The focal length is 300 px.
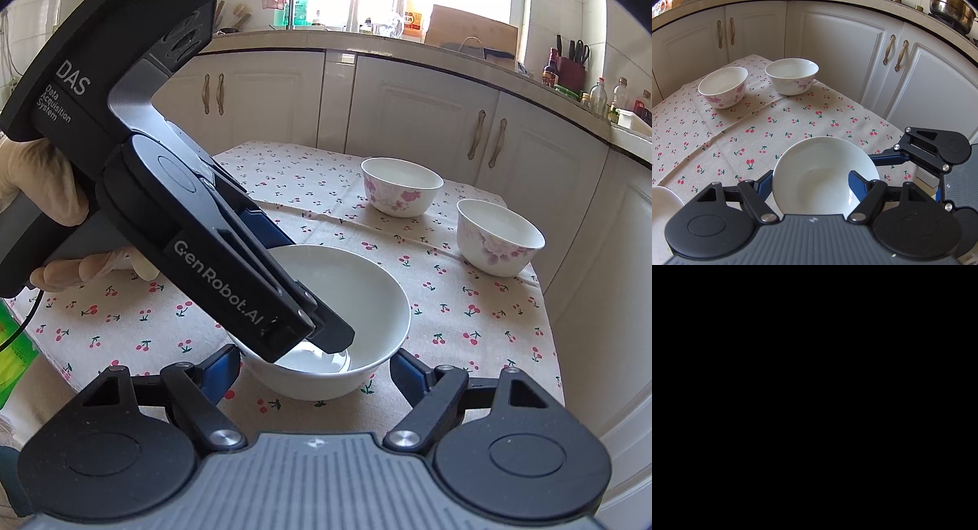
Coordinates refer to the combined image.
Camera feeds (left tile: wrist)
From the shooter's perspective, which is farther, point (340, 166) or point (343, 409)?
point (340, 166)

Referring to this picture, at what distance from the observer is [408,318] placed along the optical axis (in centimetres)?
14.4

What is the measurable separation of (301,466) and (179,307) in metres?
0.206

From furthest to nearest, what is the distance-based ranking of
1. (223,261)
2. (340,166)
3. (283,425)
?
1. (340,166)
2. (283,425)
3. (223,261)

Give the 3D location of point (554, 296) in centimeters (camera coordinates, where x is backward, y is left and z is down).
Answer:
(-72.7, -73.7, 5.1)

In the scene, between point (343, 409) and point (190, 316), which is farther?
point (190, 316)

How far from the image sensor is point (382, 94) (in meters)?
0.666

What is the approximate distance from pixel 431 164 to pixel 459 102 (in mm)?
191

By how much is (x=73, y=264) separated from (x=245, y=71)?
0.880m

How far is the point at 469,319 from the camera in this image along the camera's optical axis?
0.236 m

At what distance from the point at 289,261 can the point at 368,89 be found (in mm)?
699

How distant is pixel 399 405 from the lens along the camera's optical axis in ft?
0.568

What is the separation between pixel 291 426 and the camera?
6.23 inches

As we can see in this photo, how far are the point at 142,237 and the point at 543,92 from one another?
819 millimetres

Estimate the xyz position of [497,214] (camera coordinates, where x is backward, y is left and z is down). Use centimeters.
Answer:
(-31.9, -22.1, -8.0)

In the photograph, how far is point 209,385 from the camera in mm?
99

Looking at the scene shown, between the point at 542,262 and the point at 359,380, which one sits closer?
the point at 359,380

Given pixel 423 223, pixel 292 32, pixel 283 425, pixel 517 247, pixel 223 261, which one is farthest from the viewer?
pixel 292 32

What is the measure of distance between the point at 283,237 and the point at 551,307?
0.936 meters

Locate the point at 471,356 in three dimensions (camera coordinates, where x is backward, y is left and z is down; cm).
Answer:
(-20.4, -11.7, 5.8)

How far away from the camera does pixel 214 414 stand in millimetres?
66

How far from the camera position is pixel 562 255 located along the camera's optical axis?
70.4 cm

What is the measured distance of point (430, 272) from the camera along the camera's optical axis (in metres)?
0.285
